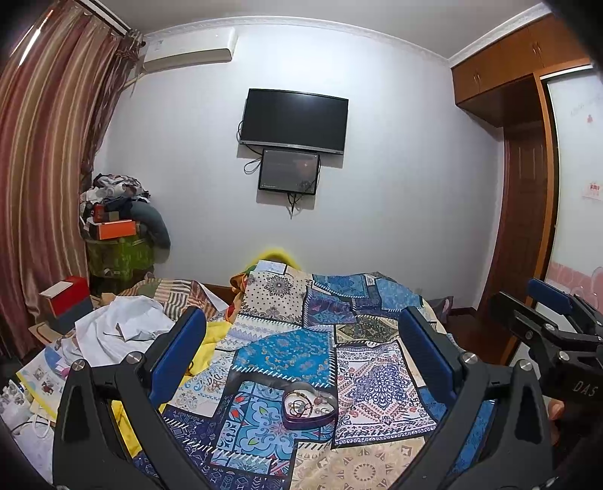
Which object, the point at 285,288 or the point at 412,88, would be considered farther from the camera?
the point at 412,88

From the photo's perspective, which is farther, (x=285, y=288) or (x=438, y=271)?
(x=438, y=271)

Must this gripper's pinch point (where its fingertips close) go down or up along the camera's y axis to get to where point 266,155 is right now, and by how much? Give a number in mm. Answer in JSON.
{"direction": "up", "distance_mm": 629}

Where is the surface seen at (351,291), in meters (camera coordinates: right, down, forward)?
(0.222, 0.214, 1.004)

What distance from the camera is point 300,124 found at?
4.777 feet

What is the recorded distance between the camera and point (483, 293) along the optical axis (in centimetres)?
180.6

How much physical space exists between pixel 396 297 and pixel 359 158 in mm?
1079

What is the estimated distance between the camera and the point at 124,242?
1.176 metres

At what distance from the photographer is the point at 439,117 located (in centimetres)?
153.7

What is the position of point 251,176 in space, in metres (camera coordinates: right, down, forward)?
(-0.363, -0.471, 1.581)

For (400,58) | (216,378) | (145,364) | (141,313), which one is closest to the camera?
(145,364)

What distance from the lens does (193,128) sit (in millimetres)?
1474

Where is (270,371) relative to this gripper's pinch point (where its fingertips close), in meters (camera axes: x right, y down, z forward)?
(-0.064, 0.228, 0.289)

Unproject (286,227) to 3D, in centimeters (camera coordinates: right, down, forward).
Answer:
(-11.2, -11.5, 167.0)

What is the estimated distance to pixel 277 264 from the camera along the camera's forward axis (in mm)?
1043

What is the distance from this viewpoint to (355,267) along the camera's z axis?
1765mm

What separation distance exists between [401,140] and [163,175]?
1.879 meters

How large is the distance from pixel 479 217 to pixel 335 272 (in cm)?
152.2

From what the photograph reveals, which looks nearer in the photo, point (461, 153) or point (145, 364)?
point (145, 364)

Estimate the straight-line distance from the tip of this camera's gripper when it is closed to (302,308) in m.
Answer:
0.712

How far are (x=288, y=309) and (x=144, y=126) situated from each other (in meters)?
1.867

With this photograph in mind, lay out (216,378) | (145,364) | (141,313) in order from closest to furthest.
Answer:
(145,364)
(216,378)
(141,313)

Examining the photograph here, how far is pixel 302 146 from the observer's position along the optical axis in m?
1.488

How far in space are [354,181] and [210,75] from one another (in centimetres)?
144.7

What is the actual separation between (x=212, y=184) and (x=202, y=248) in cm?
49.7

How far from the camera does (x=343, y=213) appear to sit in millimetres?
1669

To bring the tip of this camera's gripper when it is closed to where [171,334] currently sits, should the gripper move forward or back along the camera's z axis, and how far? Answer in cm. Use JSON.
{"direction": "back", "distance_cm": 4.3}
